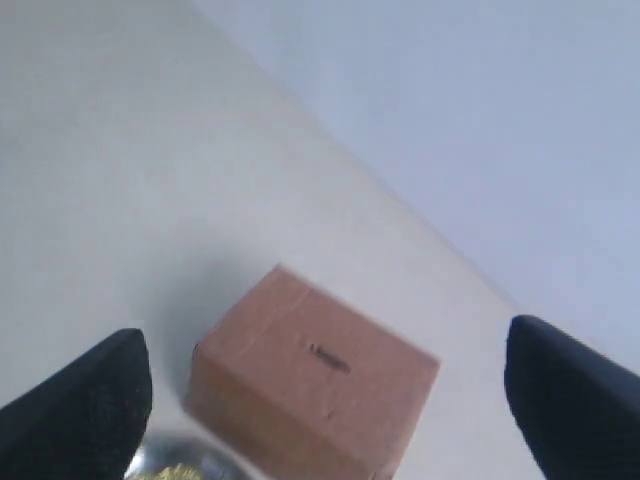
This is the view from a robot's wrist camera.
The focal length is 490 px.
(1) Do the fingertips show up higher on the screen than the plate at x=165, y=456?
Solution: yes
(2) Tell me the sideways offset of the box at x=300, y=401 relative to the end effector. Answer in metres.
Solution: left by 0.014
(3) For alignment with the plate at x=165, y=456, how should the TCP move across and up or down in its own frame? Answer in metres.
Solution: left by 0.140, down by 0.291
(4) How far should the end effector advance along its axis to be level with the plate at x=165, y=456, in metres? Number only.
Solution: 0.256
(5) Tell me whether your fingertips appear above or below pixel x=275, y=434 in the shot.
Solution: above
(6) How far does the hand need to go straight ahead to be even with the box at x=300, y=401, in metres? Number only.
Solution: 0.239
